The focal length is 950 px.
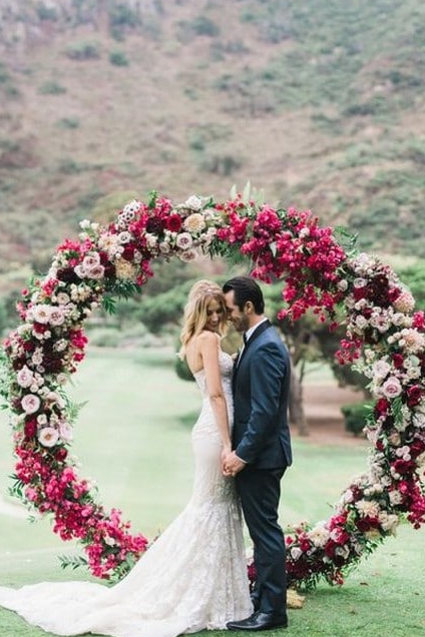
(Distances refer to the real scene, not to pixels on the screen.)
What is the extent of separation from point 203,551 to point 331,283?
7.09 feet

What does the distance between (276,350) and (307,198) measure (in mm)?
67541

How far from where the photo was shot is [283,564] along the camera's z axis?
20.5ft

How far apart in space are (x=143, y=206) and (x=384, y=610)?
3.41 metres

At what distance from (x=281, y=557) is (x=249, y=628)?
0.50 m

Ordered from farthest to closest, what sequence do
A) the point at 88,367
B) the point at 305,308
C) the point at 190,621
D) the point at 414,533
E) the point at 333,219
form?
the point at 333,219 → the point at 88,367 → the point at 414,533 → the point at 305,308 → the point at 190,621

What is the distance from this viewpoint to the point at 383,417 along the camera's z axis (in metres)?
6.92

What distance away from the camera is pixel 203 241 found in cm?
714

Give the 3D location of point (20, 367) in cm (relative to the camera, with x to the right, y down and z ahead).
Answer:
(-144, 37, 712)

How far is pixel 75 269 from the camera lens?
23.4 ft

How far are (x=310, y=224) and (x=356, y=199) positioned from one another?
6457 cm

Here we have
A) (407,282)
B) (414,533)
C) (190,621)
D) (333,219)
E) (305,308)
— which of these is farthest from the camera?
(333,219)

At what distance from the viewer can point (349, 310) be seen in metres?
7.06

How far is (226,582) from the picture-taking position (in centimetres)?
633

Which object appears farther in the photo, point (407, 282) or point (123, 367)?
point (123, 367)

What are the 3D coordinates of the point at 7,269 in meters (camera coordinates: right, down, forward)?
(-15.71, -3.72, 72.96)

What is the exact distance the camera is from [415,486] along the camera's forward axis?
6.88 m

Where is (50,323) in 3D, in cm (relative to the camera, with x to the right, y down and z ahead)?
(-120, 3, 705)

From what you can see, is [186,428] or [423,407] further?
[186,428]

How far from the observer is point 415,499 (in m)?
6.82

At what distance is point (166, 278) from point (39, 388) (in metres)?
50.9

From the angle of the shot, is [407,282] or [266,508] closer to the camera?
[266,508]

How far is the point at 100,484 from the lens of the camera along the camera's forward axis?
19677 millimetres
